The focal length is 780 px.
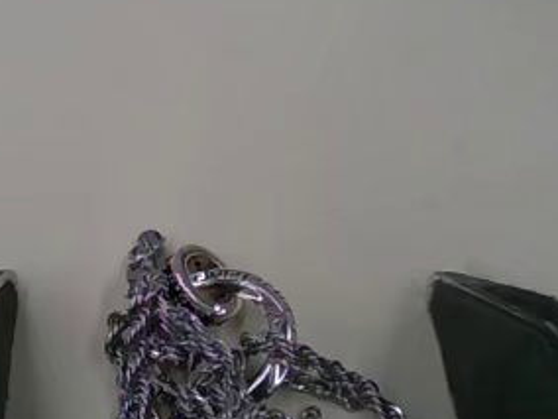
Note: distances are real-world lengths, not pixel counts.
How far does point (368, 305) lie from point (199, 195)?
2.8cm

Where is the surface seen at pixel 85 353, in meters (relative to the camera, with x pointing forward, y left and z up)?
(0.098, 0.025, -0.019)

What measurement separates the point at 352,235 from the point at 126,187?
33 millimetres

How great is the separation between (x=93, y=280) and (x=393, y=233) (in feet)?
0.141

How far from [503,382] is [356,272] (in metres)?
0.033

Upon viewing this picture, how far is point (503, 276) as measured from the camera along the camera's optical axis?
0.112 meters

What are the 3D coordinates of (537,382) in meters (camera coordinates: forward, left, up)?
(0.076, -0.024, -0.016)

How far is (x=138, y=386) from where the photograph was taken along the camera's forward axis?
0.092 m

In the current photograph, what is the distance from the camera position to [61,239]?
0.106 m

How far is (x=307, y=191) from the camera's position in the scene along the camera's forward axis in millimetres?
116

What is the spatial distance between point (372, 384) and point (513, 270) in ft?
0.092

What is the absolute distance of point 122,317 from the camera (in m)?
0.099

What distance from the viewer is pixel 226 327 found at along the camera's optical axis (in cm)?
10.0

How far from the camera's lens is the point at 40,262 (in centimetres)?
10.3

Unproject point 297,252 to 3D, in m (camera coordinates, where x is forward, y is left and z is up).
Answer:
(0.110, -0.002, -0.006)

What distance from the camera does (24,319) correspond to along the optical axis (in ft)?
0.324

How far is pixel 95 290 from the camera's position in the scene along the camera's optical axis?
10.2 cm
